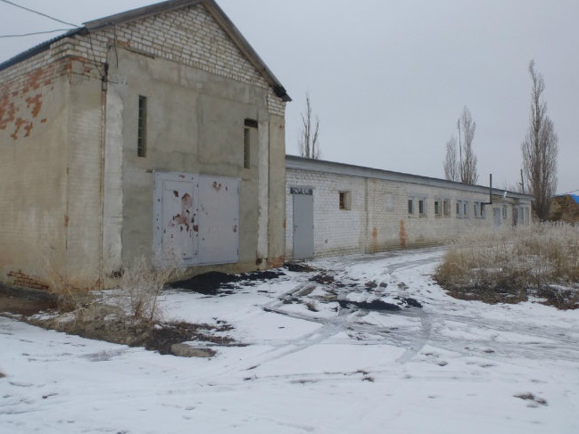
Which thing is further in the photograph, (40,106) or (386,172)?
(386,172)

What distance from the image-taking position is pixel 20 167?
8.92 metres

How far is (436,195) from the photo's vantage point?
23333mm

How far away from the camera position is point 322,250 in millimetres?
16018

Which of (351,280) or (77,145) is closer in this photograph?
(77,145)

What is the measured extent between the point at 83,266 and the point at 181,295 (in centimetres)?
186

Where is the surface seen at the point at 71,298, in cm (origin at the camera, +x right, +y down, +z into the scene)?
(-353, 132, 721)

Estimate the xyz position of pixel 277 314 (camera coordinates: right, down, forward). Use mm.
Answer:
(-207, 1605, 7385)

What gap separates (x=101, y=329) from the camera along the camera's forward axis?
6.13m

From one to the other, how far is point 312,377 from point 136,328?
2.75 metres

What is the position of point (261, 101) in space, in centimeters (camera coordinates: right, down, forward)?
(-76, -317, 1207)

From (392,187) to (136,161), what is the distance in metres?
13.4

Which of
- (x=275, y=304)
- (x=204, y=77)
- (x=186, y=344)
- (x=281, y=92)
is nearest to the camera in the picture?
(x=186, y=344)

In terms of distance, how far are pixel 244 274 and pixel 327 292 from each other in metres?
2.69

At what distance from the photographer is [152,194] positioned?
9.21 meters

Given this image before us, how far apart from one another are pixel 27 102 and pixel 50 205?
232 centimetres

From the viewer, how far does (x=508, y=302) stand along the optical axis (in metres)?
8.39

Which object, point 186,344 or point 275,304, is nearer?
point 186,344

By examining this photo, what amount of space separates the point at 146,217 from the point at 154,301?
10.8 feet

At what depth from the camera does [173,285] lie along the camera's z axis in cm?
944

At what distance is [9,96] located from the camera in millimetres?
9265

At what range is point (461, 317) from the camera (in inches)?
290

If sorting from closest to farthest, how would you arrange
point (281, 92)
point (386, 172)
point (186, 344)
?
point (186, 344) < point (281, 92) < point (386, 172)
